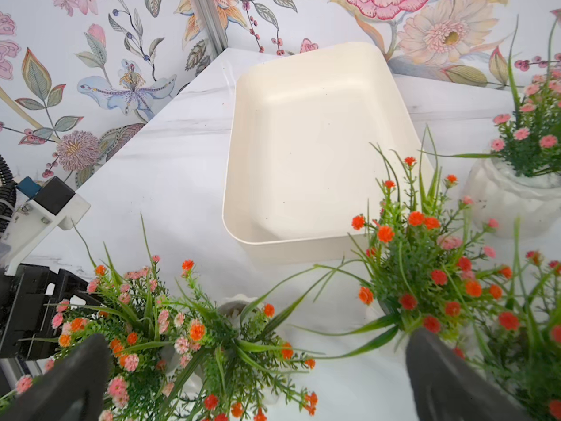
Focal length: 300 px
Operator: How much further along its pointing direction must the tool tip go to reach the level of the white ribbed pot at pixel column 506, row 200, in cm? Number only.
Robot: 21.5
Operator: Should the end effector go left or right so it's aligned with the white ribbed pot at pixel column 506, row 200?
Robot: right
